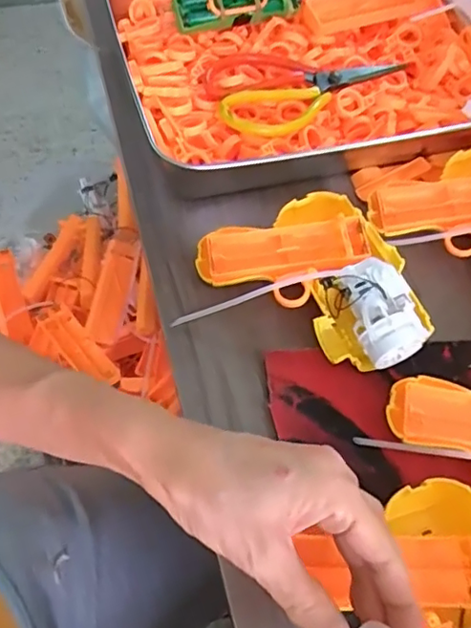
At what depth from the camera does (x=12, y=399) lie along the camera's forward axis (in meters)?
0.261

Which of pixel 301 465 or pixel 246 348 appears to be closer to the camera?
pixel 301 465

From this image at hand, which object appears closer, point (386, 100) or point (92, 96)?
point (386, 100)

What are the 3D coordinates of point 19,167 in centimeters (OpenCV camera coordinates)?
(-57.4, -38.8, 143.1)

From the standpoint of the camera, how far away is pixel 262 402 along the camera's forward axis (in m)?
0.360

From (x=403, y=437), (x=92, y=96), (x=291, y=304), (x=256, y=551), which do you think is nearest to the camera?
(x=256, y=551)

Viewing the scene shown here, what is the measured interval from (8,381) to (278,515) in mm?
142

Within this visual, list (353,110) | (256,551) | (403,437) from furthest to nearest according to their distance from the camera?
(353,110), (403,437), (256,551)

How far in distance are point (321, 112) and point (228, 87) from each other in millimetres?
76

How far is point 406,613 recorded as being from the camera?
247 mm

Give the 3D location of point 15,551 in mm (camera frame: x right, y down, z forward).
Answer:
(-158, 170, 400)

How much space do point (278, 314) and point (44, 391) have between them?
0.171m

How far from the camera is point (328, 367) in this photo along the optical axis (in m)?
0.372

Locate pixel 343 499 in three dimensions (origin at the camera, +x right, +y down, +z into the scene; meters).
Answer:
(0.045, 0.078, 0.244)

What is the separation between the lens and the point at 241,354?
372 millimetres

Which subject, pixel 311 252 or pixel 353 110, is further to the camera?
pixel 353 110

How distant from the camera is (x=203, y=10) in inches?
17.88

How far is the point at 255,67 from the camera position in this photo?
0.458m

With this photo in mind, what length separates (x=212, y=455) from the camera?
0.795 feet

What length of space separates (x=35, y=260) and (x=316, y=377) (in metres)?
0.396

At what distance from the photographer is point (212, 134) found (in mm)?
416

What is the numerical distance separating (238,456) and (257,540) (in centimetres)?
3.4

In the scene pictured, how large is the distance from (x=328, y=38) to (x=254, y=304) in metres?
0.262
